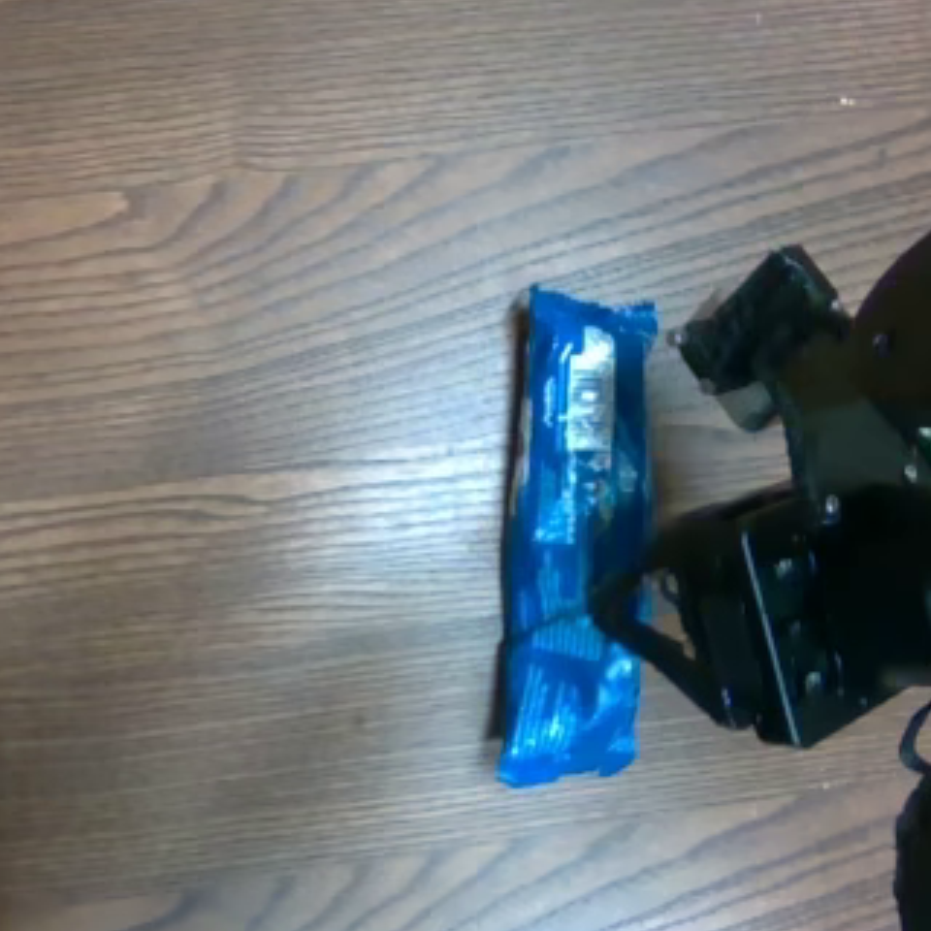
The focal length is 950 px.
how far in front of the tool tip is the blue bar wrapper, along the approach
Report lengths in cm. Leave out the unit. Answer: 25.7
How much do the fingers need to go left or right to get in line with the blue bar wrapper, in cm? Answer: 7.4 to the right
